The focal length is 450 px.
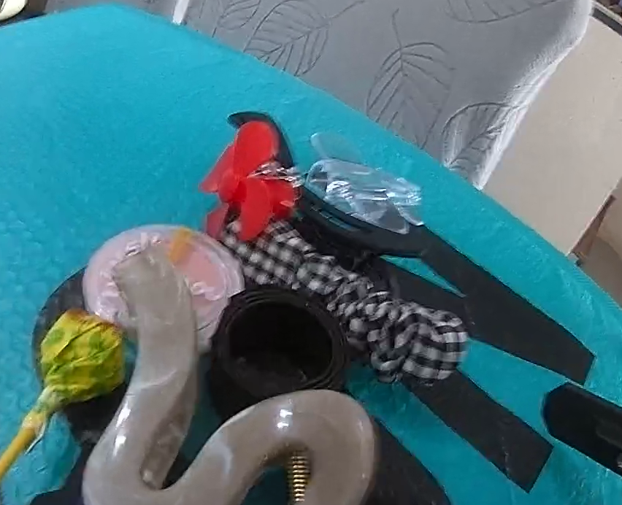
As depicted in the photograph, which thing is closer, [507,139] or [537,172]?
[507,139]

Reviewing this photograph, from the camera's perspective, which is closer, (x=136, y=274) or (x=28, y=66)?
(x=136, y=274)

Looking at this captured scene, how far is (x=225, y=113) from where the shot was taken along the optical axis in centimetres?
26.6

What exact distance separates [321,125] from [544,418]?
0.687 ft

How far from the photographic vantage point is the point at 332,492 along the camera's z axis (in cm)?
8.3

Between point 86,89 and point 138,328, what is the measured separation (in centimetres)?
23.5

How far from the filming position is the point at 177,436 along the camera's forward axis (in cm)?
8.9

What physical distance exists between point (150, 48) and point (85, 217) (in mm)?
216

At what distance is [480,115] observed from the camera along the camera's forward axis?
0.385 metres

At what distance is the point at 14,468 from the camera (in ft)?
0.311

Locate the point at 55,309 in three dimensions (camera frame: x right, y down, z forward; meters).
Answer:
(-0.089, 0.018, 0.138)

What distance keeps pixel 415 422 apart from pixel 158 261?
0.329 ft

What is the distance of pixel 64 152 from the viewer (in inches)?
8.17

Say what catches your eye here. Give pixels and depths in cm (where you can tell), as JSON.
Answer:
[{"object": "lollipop", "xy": [73, 369], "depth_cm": 10.5}, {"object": "big wavy hair clip", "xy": [212, 486], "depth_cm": 8.0}, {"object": "round ring", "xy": [281, 344]}, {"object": "checked scrunchie", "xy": [365, 300], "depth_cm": 14.3}]

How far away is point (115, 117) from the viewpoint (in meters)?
0.241

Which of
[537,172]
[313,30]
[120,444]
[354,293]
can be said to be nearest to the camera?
[120,444]

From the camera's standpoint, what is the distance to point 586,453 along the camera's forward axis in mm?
113

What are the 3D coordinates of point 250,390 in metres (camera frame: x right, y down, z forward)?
(-0.015, 0.035, 0.109)
